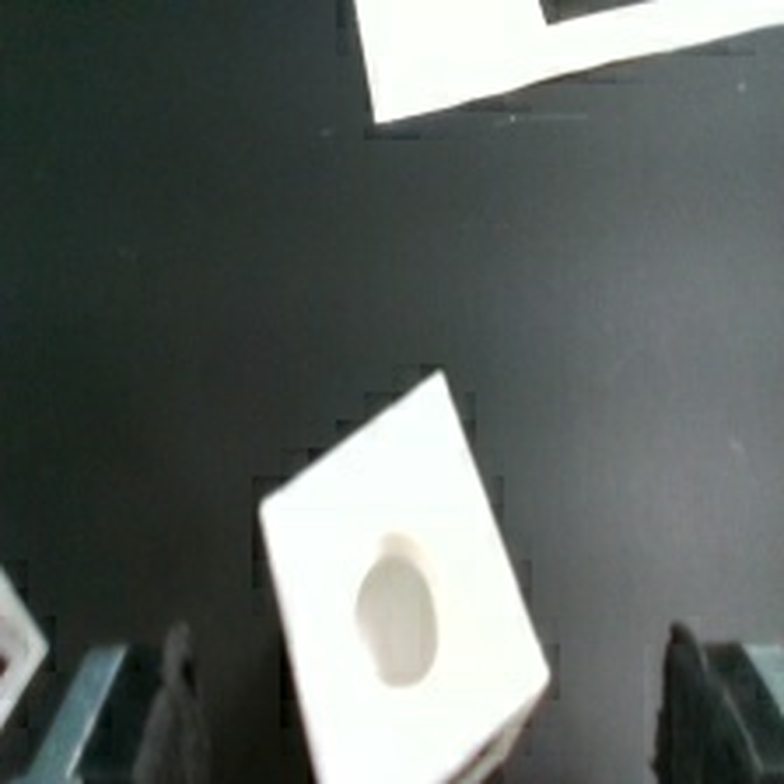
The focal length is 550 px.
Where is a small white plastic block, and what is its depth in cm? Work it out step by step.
Position in the image: (414, 652)
Edge pixels: (287, 638), (505, 560)
Apparent span = sqrt((505 - 287)**2 + (638 - 560)**2) = 232 px
Actual span ~ 3.1 cm
Depth = focal length * actual span / apparent span = 550 * 3.1 / 232 = 7.3 cm
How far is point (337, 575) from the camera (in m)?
0.08
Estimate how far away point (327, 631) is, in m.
0.07
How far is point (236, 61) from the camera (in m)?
0.15
